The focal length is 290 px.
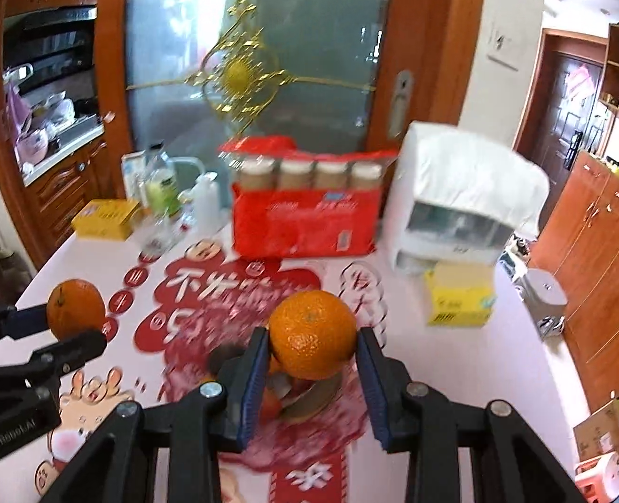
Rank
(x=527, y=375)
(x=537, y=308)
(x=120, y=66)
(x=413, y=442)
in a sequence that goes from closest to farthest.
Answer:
1. (x=413, y=442)
2. (x=527, y=375)
3. (x=120, y=66)
4. (x=537, y=308)

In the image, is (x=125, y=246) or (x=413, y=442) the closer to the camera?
(x=413, y=442)

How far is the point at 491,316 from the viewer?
50.3 centimetres

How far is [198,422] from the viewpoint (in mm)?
61

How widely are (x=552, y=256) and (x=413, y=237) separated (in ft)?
6.240

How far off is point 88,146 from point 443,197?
1.807 meters

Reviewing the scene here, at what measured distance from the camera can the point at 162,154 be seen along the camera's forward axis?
0.561 meters

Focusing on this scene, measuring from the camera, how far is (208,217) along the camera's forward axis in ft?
1.982

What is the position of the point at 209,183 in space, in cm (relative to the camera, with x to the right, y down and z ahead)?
(-21.0, -14.5, 56.7)

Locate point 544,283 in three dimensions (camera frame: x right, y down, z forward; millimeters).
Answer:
(1181, 152, 1085)

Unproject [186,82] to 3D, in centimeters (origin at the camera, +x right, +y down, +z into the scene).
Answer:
(-28.7, -39.5, 54.2)

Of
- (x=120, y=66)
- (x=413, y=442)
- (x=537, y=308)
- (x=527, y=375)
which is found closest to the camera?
(x=413, y=442)

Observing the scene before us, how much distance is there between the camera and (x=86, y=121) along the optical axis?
3.923 feet

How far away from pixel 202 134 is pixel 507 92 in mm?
726

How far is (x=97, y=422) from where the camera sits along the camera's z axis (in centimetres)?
27.5

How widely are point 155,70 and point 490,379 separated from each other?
3.141 ft

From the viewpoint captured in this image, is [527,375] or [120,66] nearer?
[527,375]

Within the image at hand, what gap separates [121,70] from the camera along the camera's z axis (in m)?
0.484

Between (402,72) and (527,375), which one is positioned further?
(402,72)

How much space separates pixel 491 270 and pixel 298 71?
1.846 feet

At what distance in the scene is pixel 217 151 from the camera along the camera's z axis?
663 millimetres

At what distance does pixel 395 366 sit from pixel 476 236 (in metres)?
0.503

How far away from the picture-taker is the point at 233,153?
1.512 feet
